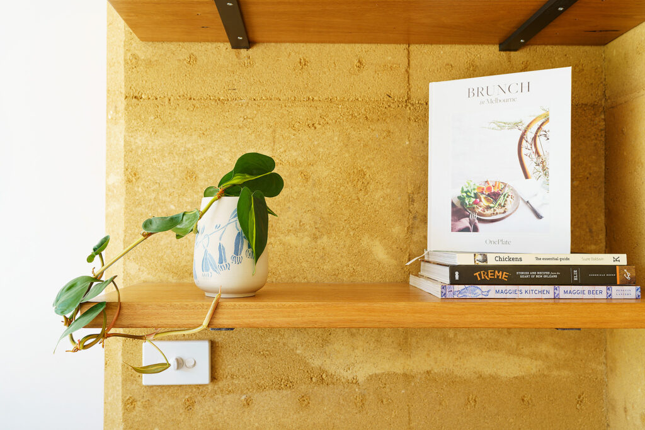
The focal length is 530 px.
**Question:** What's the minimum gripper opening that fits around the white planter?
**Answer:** 10.4 cm

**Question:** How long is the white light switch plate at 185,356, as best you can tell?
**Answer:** 11.5 cm

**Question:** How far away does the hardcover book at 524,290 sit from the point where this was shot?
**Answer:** 74.4 cm

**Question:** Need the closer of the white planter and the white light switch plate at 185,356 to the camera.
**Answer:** the white planter

